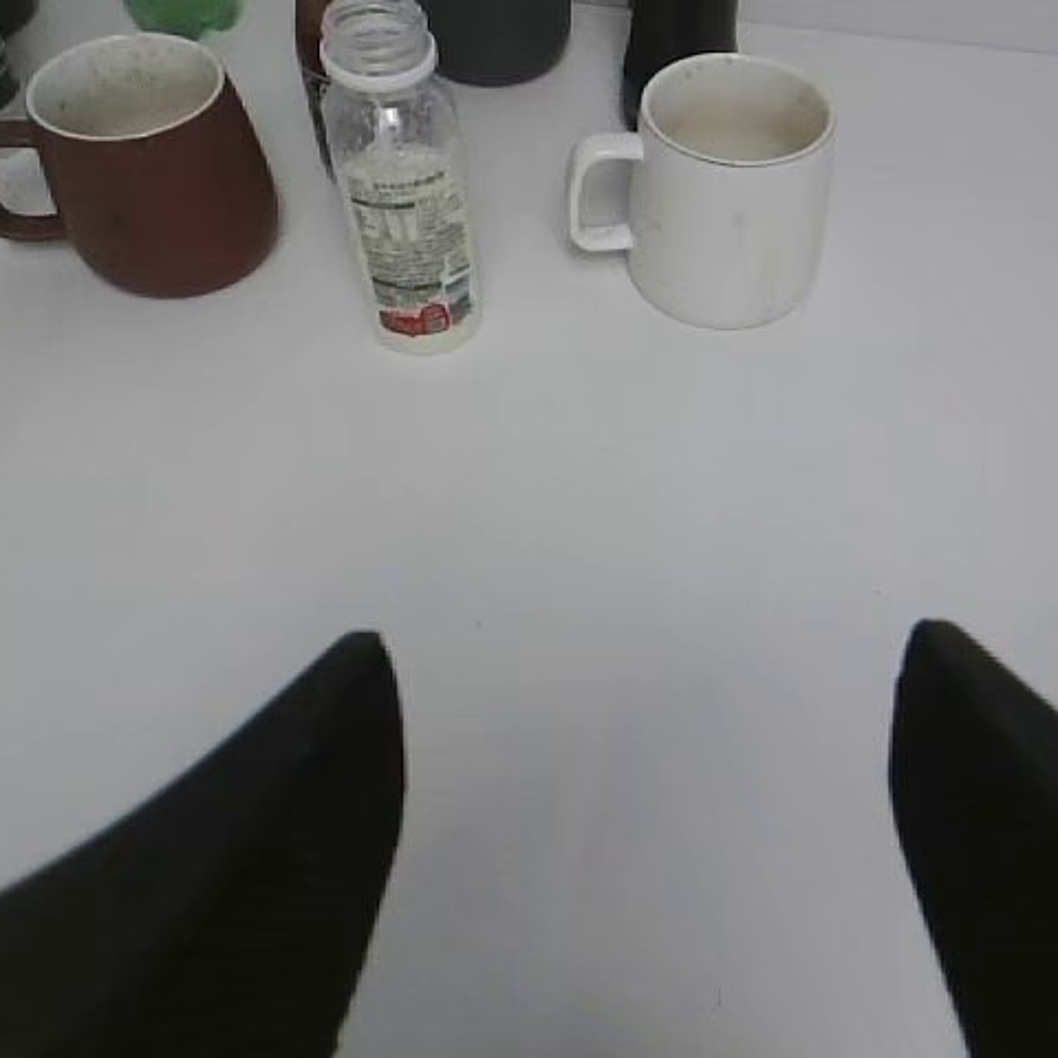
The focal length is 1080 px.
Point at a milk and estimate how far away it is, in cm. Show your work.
Position in the image: (400, 177)
Endpoints: (337, 186), (464, 161)
Span in the image = √((464 - 337)² + (186 - 161)²) = 129 px
Real span ≈ 4.8 cm
Depth = focal length × real span / span in the image = 1080 × 4.8 / 129 = 40.2 cm
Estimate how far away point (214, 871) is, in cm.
7.4
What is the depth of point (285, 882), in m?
0.09
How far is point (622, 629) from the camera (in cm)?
39.0
